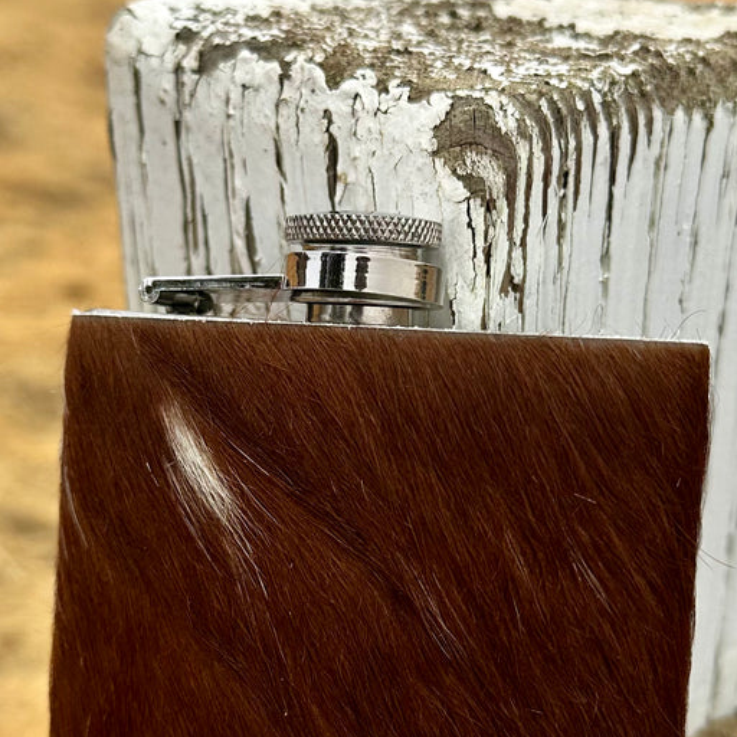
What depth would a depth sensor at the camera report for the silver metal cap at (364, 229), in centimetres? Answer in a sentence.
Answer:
That's 25.9 centimetres.
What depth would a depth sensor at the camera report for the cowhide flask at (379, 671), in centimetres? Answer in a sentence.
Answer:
The depth is 25.6 centimetres.
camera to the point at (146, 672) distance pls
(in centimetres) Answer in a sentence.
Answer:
Its depth is about 26.5 centimetres.
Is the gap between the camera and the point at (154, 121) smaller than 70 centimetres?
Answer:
yes
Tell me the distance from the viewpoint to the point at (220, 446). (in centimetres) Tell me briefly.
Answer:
25.9 centimetres or so.
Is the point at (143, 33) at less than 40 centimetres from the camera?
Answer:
yes
